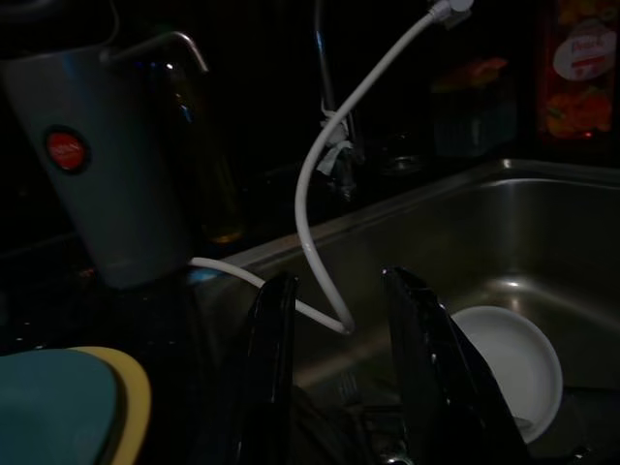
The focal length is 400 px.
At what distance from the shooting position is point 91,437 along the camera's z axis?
20.0cm

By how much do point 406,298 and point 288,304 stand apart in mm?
27

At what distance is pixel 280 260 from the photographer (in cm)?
49.5

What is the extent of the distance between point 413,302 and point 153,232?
0.382m

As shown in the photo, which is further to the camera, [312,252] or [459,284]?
[459,284]

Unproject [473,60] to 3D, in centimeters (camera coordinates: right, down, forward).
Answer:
(25.4, -26.7, 61.3)

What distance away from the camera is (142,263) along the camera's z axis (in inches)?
16.40

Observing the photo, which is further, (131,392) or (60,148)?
(60,148)

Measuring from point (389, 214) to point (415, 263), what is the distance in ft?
0.282

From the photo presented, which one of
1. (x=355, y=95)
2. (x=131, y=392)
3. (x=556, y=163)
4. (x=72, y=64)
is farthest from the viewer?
(x=556, y=163)

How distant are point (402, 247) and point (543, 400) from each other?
244 mm

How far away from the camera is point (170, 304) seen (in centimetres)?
38.6

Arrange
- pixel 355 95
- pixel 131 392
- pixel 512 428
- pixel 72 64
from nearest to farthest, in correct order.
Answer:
1. pixel 512 428
2. pixel 131 392
3. pixel 72 64
4. pixel 355 95

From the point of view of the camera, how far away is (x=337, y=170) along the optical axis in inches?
21.47

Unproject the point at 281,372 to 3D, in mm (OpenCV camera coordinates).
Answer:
(-5, 25, 70)

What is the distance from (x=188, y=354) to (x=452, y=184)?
1.446ft

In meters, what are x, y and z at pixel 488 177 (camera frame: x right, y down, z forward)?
(0.265, -0.079, 0.585)

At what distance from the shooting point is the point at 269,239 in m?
0.503

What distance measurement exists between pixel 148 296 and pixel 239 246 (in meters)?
0.128

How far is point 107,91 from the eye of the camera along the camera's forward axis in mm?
362

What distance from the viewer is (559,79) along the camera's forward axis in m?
0.544

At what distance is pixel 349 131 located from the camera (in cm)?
51.7

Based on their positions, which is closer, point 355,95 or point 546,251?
point 355,95
